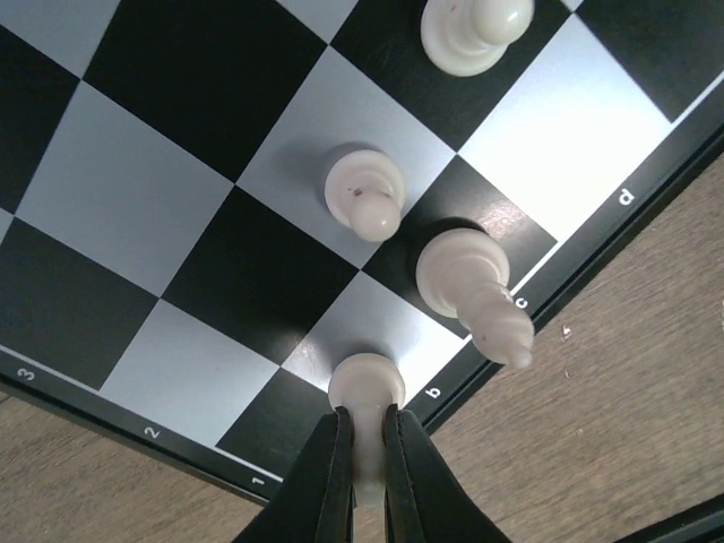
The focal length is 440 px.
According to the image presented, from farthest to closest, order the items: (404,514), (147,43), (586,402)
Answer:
(586,402), (147,43), (404,514)

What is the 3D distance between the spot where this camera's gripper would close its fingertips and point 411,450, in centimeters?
2.5

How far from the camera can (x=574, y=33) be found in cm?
8.1

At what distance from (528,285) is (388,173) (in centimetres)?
4.4

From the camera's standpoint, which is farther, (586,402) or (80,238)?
(586,402)

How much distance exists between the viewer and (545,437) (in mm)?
147

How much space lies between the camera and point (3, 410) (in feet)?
0.413

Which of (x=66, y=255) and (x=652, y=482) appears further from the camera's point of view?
(x=652, y=482)

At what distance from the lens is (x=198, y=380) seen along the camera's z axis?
107 millimetres

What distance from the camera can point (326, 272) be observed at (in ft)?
0.320

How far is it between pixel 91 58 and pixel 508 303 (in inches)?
3.31

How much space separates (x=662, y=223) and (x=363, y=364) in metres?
0.089

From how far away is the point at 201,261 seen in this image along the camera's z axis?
0.310ft

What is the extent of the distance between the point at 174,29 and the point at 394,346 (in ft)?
0.257

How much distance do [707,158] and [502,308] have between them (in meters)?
0.063

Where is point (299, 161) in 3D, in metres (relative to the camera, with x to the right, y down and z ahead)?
(-0.013, -0.022, 0.087)

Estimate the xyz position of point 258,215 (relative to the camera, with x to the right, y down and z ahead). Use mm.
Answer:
(-22, -12, 91)

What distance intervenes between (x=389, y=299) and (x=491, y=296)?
0.098 feet

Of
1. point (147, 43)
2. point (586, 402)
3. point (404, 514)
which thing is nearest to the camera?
point (404, 514)

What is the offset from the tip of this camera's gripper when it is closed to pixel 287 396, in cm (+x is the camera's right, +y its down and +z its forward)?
(-2.0, -0.4, 1.6)

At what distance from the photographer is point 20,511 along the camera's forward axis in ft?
0.468

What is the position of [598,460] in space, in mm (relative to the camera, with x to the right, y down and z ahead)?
(82, 65, 154)

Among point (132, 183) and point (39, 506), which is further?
point (39, 506)

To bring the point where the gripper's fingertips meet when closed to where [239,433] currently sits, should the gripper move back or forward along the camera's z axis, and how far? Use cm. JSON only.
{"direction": "forward", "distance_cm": 2.0}

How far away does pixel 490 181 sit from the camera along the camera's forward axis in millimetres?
92

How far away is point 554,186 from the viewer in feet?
0.306

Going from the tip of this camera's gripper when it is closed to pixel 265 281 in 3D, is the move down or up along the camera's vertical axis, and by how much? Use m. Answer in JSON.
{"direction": "up", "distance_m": 0.033}
